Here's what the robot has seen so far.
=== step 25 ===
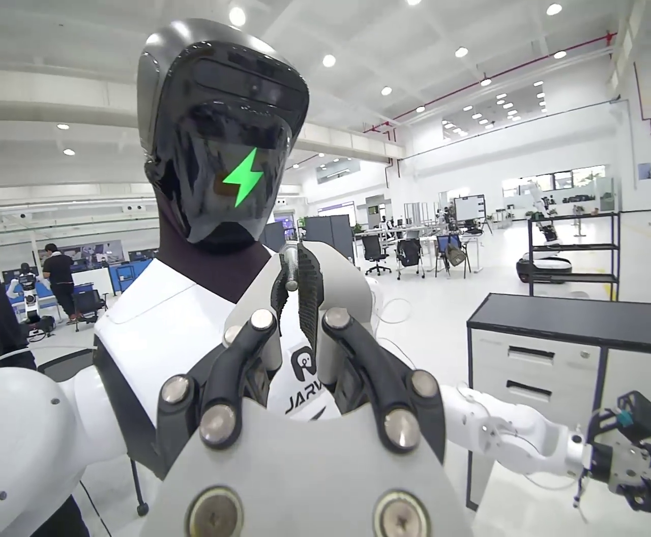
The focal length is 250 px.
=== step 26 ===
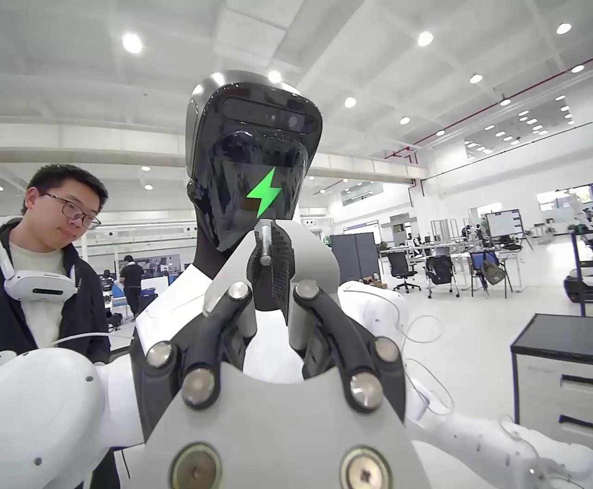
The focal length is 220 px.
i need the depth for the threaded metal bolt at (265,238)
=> approx. 13 cm
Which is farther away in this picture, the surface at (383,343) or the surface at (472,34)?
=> the surface at (472,34)
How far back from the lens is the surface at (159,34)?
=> approx. 254 cm
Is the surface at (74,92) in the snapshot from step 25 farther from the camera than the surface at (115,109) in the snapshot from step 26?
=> no
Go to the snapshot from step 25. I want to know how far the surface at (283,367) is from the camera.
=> approx. 24 cm
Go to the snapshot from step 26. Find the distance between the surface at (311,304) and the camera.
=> approx. 8 cm
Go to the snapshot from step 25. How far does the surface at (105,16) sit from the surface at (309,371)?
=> approx. 420 cm
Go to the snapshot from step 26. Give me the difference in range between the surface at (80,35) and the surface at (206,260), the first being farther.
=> approx. 204 cm
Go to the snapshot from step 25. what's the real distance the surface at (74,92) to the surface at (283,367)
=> approx. 456 cm
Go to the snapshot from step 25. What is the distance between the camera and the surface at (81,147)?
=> approx. 436 cm
